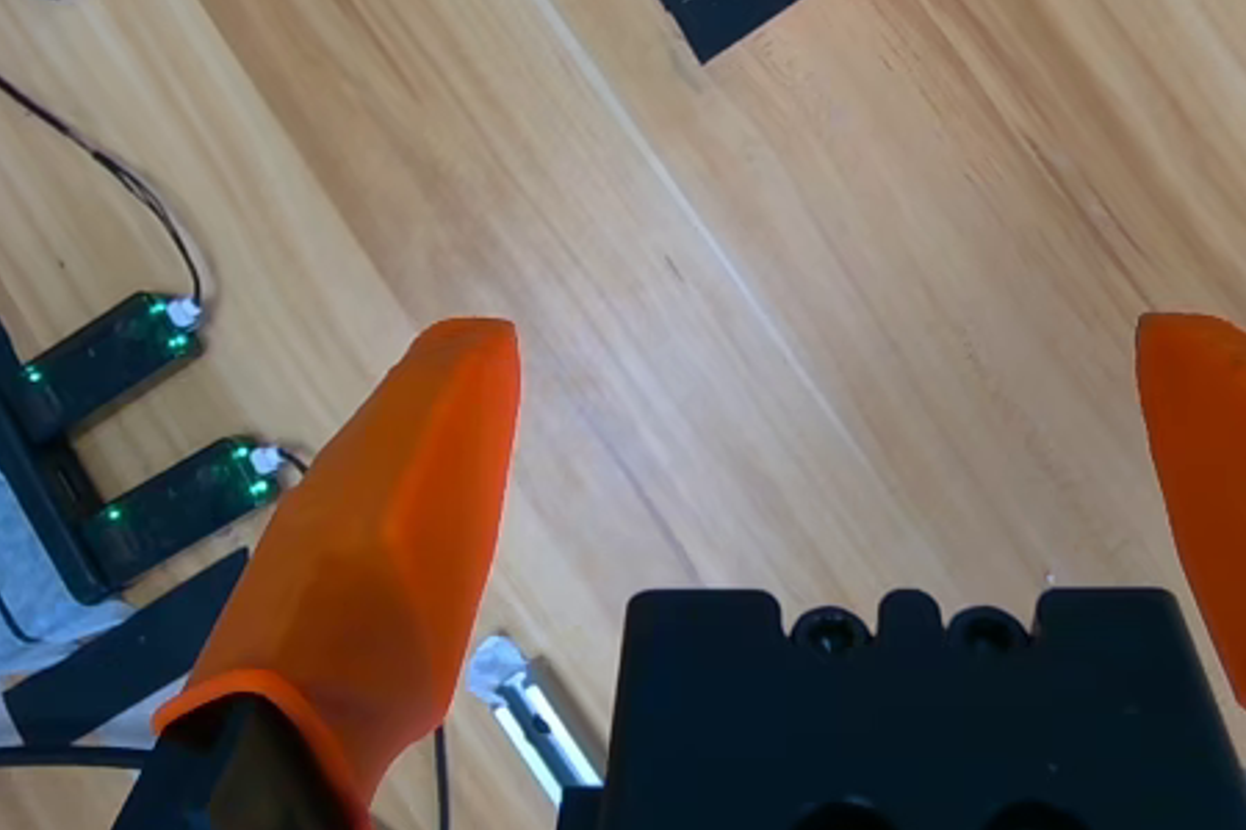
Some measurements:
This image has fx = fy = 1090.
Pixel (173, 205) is 0 mm above the table.
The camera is 329 mm above the table.
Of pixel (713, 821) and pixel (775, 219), pixel (775, 219) is lower.
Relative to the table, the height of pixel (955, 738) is 257 mm.
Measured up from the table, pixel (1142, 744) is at 256 mm.
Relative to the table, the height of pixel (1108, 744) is 257 mm.
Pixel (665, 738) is 257 mm above the table.
